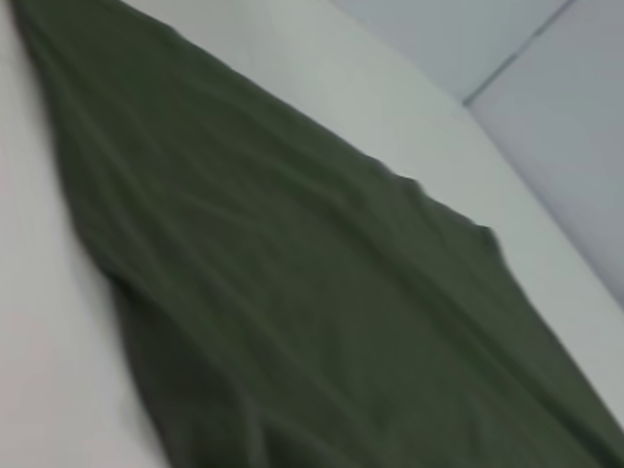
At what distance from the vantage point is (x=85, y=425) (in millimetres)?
273

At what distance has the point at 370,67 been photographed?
103.1 centimetres

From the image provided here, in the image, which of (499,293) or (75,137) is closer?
(75,137)

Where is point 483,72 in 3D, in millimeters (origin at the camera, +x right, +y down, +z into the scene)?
(255, -241, 1337)

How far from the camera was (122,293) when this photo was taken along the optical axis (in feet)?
1.097

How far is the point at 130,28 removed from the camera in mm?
530

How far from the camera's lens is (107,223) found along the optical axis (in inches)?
14.21

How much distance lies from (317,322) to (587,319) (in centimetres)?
53.9

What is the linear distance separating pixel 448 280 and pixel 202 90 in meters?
0.229

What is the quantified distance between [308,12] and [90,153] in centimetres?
65.6

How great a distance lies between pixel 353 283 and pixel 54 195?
0.208 m

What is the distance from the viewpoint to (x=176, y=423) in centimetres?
29.7

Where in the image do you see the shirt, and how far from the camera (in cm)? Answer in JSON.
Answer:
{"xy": [363, 361], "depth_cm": 44.4}

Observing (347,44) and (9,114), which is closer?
(9,114)

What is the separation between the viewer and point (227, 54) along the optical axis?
26.00 inches

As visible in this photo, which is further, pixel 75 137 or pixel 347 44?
pixel 347 44

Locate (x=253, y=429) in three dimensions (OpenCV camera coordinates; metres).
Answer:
(-0.021, 0.070, 0.314)

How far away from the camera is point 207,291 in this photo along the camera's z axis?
38.1 cm
